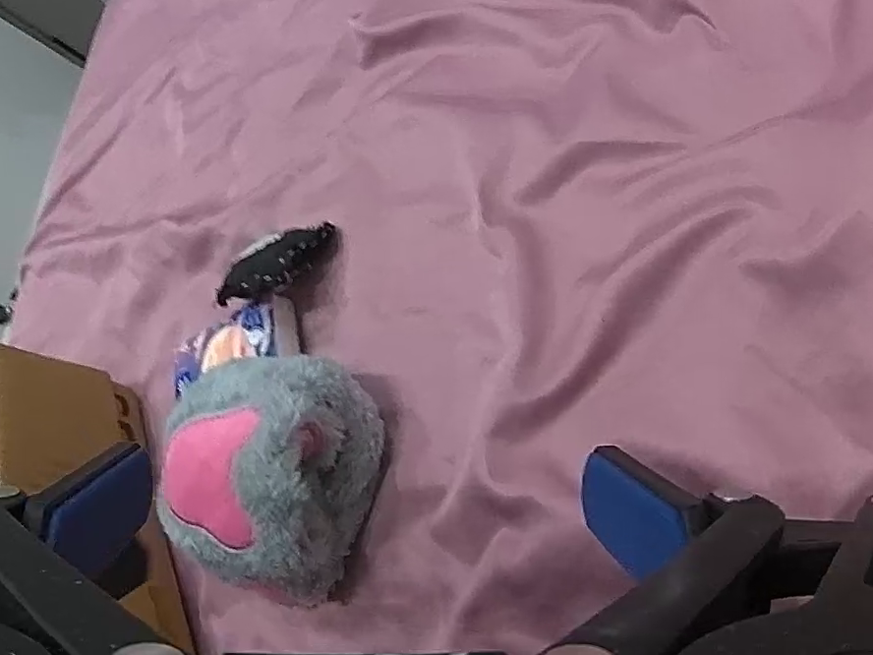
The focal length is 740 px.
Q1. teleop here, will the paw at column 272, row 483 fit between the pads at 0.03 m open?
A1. No

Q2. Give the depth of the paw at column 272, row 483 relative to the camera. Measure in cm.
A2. 22.6 cm

